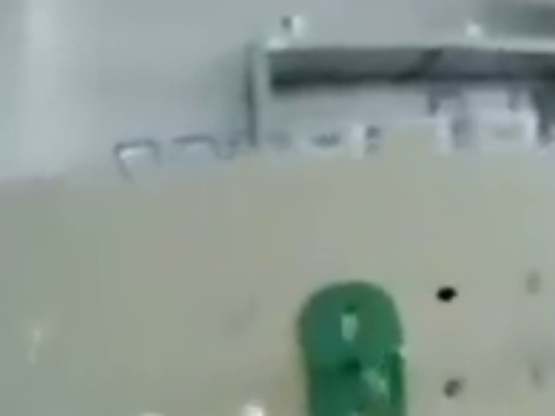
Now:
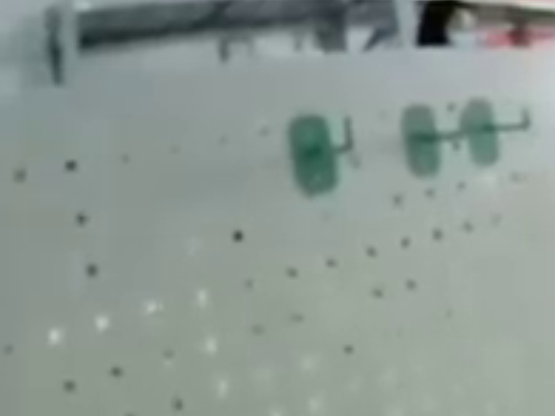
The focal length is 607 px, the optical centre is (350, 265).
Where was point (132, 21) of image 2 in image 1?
[334, 64]
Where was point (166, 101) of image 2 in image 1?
[30, 243]
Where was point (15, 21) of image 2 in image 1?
[213, 53]
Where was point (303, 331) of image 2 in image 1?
out of view
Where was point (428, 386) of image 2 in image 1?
out of view
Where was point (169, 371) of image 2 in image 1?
out of view
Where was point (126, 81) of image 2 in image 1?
out of view
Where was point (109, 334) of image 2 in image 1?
out of view
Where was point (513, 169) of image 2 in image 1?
out of view
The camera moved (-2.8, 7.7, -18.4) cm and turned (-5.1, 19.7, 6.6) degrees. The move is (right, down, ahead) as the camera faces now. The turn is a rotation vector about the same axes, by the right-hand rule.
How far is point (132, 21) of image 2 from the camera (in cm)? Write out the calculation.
Same point in image 1: (334, 64)
Lens distortion: too large to triangulate
Estimated depth ≈ 218.4 cm
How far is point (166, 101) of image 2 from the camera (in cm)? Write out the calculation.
Same point in image 1: (30, 243)
Lens distortion: too large to triangulate
Estimated depth ≈ 28.4 cm
